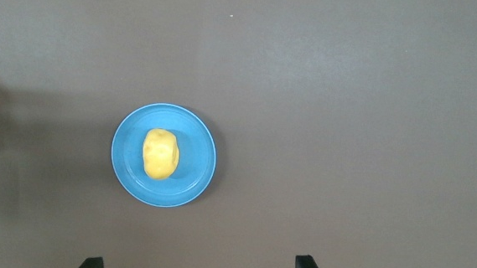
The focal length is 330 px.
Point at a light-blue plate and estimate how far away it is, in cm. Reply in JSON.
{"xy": [190, 177], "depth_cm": 62.0}
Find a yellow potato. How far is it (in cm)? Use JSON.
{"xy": [161, 150], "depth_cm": 56.2}
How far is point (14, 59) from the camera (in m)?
0.617
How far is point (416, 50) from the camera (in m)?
0.561
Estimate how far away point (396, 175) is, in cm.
60.1
